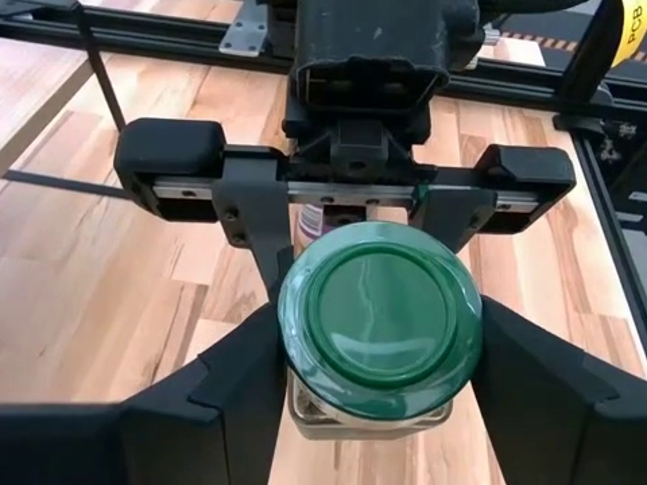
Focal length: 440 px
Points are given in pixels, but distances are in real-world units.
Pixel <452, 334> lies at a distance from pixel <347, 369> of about 1 inch.
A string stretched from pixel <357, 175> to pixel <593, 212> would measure 15 inches.
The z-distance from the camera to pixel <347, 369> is 3 inches.
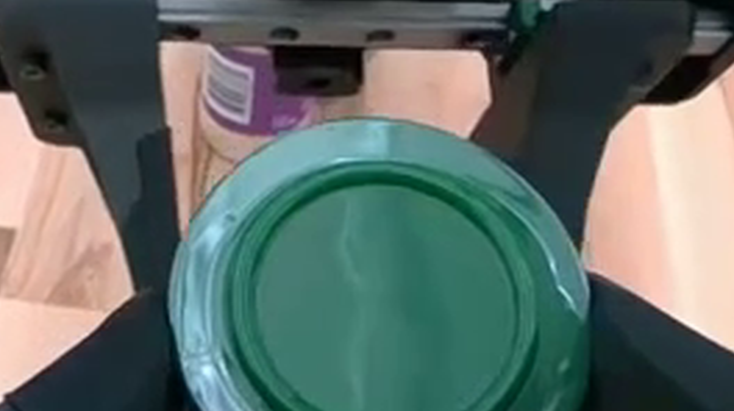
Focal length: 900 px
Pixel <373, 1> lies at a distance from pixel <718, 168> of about 11 inches.
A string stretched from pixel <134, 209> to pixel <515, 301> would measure 3 inches.
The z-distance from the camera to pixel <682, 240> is 16 inches.
